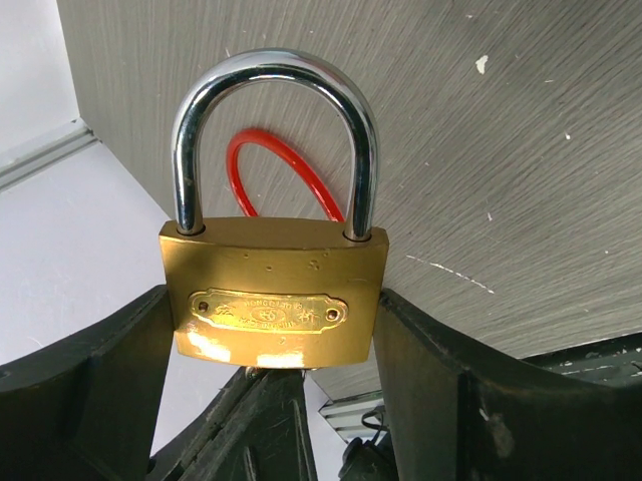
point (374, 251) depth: 12.7 centimetres.
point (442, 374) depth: 8.9 centimetres.
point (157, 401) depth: 12.2 centimetres.
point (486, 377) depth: 7.6 centimetres.
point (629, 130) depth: 23.4 centimetres.
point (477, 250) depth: 34.4 centimetres.
